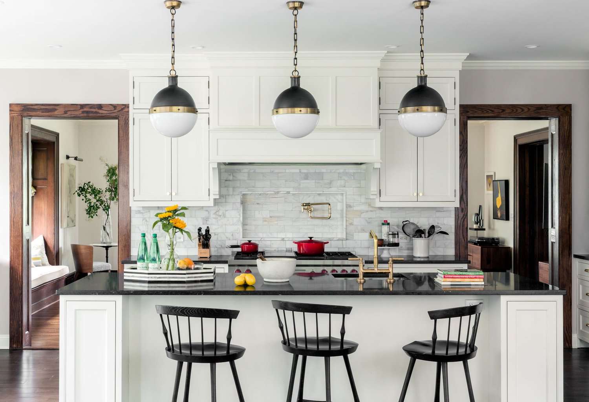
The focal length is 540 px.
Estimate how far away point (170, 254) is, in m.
3.305
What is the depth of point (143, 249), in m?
3.342
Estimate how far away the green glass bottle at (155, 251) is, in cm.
335.9
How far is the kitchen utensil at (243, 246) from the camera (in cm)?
507.8
